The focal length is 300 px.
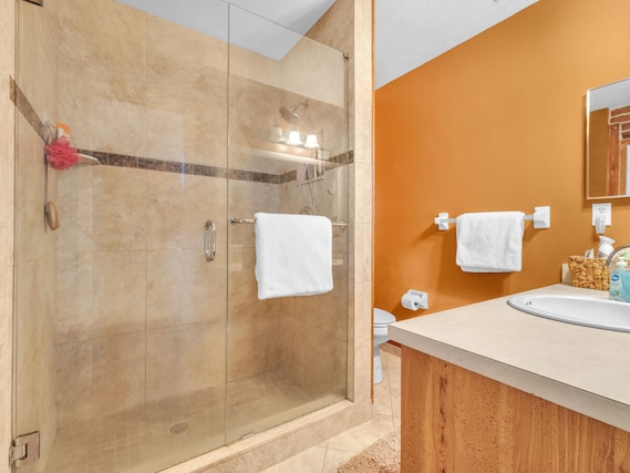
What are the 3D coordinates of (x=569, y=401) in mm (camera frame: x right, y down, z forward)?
(387, 250, 446)

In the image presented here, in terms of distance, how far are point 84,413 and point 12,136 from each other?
1.35 meters

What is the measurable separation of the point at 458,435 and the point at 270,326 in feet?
4.48

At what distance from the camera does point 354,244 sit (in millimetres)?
1556

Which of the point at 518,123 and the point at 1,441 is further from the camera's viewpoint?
the point at 518,123

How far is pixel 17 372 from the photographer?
3.08ft

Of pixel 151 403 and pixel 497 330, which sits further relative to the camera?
pixel 151 403

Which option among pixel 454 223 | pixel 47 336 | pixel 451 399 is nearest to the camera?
pixel 451 399

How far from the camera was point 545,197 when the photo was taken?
1524 mm

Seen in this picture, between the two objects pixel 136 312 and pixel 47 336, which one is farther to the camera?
pixel 136 312

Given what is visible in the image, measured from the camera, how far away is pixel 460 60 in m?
1.90

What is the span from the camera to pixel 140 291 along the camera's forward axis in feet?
5.56

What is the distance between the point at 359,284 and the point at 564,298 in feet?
2.74

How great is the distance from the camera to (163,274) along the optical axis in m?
1.74

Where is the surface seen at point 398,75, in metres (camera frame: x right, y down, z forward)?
(0.64, -1.23, 2.28)

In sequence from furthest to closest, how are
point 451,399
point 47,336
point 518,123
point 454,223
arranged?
point 454,223
point 518,123
point 47,336
point 451,399

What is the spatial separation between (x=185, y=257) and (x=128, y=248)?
0.29 metres

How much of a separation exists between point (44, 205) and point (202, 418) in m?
1.17

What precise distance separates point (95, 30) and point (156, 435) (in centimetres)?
199

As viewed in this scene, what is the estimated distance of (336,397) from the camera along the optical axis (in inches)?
61.0

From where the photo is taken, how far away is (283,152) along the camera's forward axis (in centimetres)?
166

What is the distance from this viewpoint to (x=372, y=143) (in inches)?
62.6

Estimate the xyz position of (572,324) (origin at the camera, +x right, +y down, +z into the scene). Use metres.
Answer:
(0.64, 0.22, 0.73)
